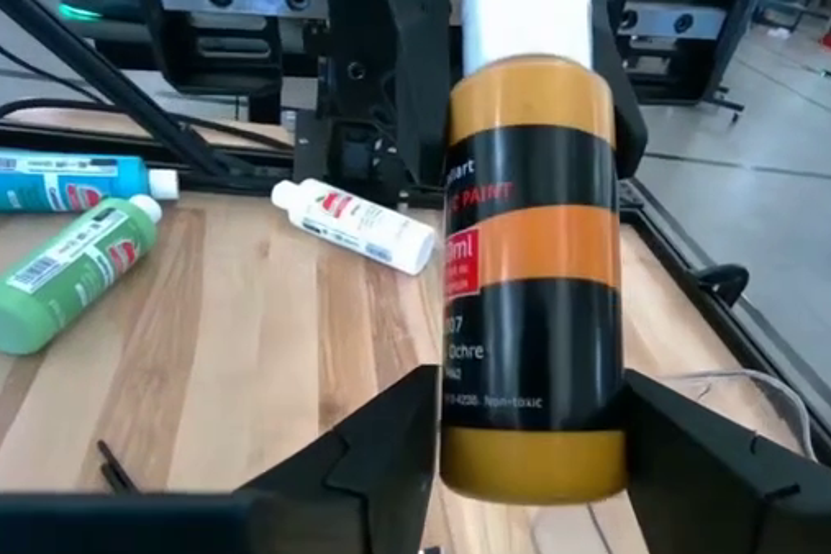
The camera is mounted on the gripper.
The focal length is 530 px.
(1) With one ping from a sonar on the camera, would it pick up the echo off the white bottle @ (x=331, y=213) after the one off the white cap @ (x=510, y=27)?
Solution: yes
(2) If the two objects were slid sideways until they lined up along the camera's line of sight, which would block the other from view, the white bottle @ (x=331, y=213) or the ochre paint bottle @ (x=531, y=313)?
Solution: the ochre paint bottle
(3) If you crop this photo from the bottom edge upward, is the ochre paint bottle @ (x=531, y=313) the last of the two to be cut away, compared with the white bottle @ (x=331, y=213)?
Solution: no
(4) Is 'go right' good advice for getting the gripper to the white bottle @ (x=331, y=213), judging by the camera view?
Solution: no
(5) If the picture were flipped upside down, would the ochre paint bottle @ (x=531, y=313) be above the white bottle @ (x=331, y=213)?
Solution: yes
